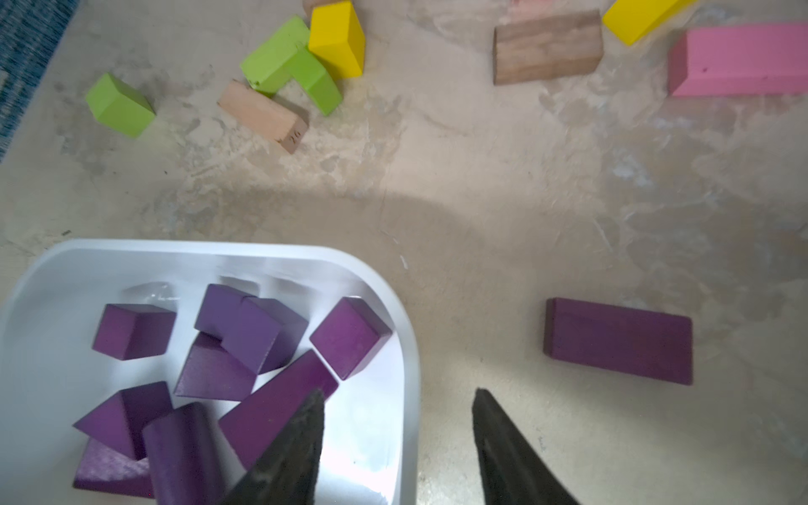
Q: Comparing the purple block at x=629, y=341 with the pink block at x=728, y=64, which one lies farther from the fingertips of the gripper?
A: the pink block
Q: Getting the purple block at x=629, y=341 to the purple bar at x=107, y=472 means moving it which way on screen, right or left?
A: left
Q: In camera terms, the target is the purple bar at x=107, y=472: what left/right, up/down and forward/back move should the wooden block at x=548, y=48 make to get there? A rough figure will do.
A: 272 millimetres to the left, 243 millimetres down, 6 millimetres forward
